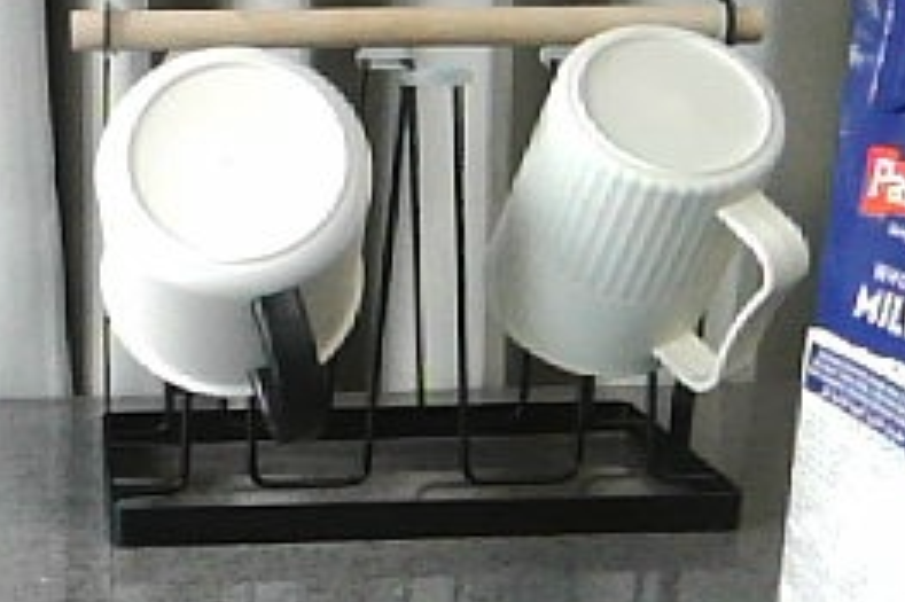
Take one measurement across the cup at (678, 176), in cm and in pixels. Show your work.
Physical size ≈ 11.5 cm
Opposite edges: (601, 376), (728, 49)
Size in pixels = √((728 - 601)² + (376 - 49)²) = 351 px
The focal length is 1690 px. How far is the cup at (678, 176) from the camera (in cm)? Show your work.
Distance = focal length · physical size / size in pixels = 1690 · 11.5 / 351 = 55.4 cm
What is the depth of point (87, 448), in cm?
69.4
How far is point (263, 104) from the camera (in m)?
0.524
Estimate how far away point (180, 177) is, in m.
0.519
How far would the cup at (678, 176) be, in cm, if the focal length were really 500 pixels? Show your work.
Distance = focal length · physical size / size in pixels = 500 · 11.5 / 351 = 16.4 cm
